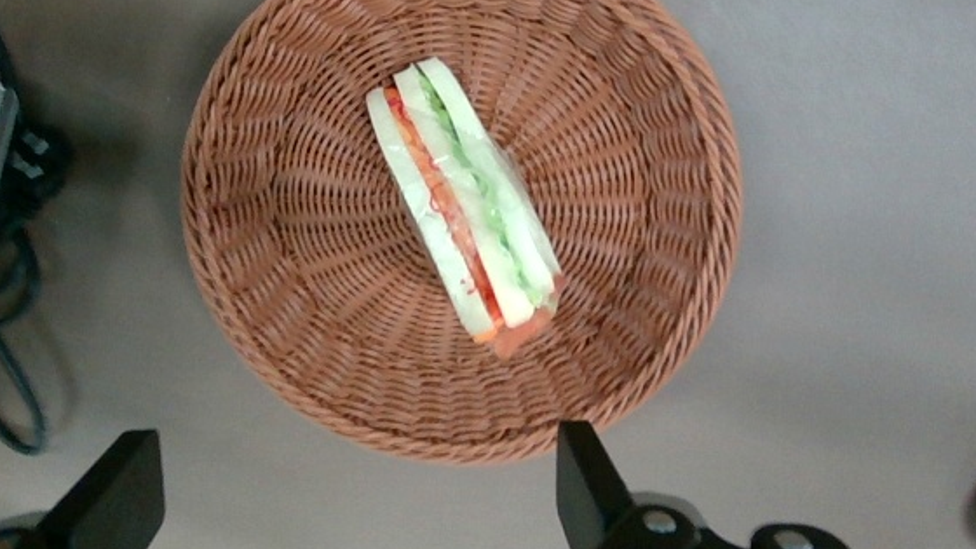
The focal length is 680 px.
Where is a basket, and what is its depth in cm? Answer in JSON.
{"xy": [288, 300], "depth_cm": 40.5}
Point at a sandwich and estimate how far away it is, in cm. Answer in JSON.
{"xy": [462, 210], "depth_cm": 31.1}
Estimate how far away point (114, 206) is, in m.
0.41
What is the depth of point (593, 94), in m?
0.38
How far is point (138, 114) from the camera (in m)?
0.40
